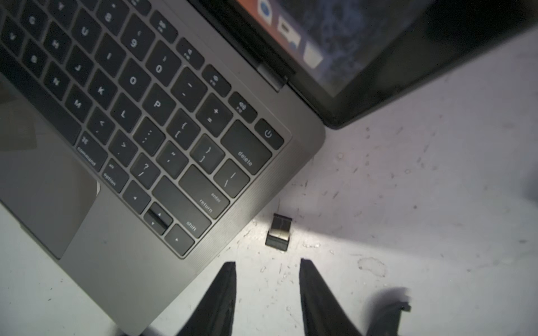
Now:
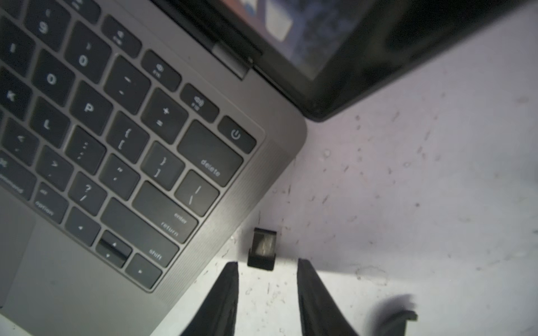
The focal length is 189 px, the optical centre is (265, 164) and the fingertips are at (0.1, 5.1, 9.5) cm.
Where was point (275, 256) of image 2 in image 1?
[289, 240]
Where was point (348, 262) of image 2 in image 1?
[351, 252]
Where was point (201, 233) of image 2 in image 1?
[230, 211]
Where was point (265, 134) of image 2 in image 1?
[291, 136]
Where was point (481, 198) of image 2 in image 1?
[472, 206]
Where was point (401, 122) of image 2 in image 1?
[404, 135]
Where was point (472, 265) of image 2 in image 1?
[462, 267]
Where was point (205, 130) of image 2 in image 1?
[245, 128]
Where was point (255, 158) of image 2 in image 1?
[281, 154]
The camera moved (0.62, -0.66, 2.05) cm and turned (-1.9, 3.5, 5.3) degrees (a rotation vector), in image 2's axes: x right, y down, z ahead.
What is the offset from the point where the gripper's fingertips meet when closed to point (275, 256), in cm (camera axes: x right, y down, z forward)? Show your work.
Match in image 1: (289, 240)
Lens distortion: small
Without the rotation = (289, 240) rotated by (1.9, -3.5, -5.3) degrees = (284, 230)
Disparity in y = 230 − 256 = -26 px
Pixels from centre = 230 − 164 = 66 px
Depth = (focal length × move down − pixels from centre × move ahead) ÷ disparity = (189 × (-0.66) − 66 × 2.05) ÷ (-26) = (-124.74 − 135.3) ÷ (-26) = -260.04 ÷ (-26) = 10.0 cm
Right of the camera ≈ 0.5 cm
Down from the camera ≈ 4.6 cm
From the fingertips = (right, down, depth) − fingertips = (0.5, 4.6, 10.0) − (0.1, 5.1, 9.5) = (0.4, -0.5, 0.5) cm
If I closed now, would that point be between the fingertips? maybe
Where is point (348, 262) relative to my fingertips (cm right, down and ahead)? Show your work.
Match in image 1: (351, 252)
Lens distortion: small
Without the rotation = (351, 252) rotated by (1.9, -3.5, -5.3) degrees = (343, 235)
Disparity in y = 235 − 262 = -27 px
Pixels from centre = 235 − 164 = 71 px
Depth = (focal length × move down − pixels from centre × move ahead) ÷ disparity = (189 × (-0.66) − 71 × 2.05) ÷ (-27) = (-124.74 − 145.55) ÷ (-27) = -270.29 ÷ (-27) = 10.0 cm
Right of the camera ≈ 4.4 cm
Down from the camera ≈ 4.9 cm
From the fingertips = (right, down, depth) − fingertips = (4.4, 4.9, 10.0) − (0.1, 5.1, 9.5) = (4.3, -0.2, 0.5) cm
If I closed now, would that point be between the fingertips? maybe
